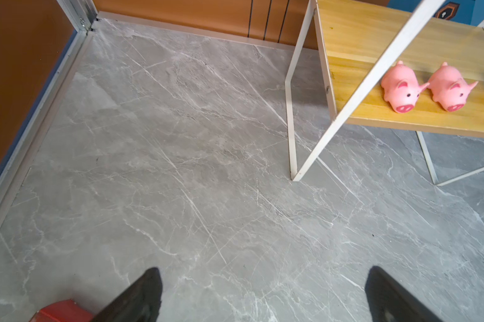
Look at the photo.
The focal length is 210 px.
tip-to-white shelf leg at (416, 25) offset (inches): right by 3.7, up by 3.9, forward by 3.4
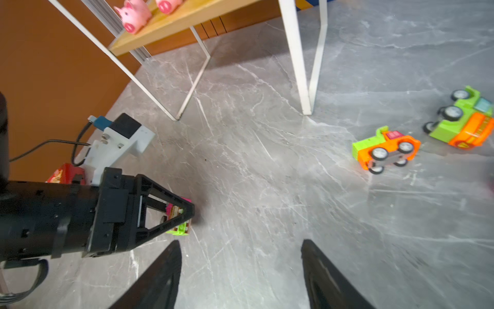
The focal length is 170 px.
tip-to-orange-and-green truck at (391, 147) offset (inches): right by 5.8, up by 0.5, forward by 3.4
